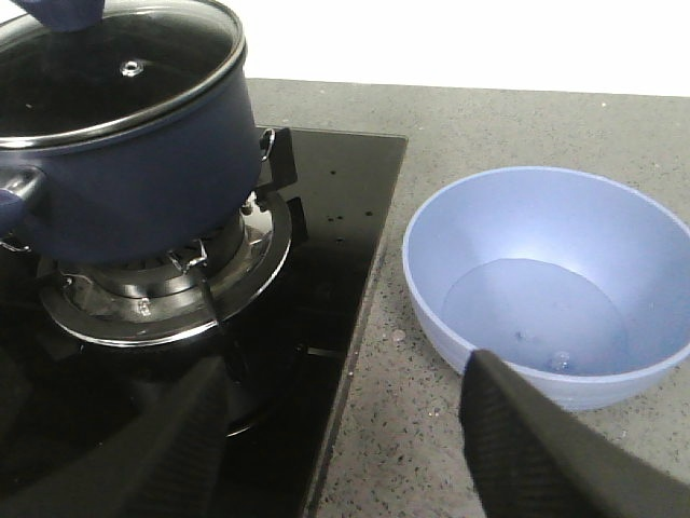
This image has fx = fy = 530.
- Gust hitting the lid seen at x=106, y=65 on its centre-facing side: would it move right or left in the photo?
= left
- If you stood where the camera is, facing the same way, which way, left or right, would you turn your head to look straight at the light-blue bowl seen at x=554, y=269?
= right
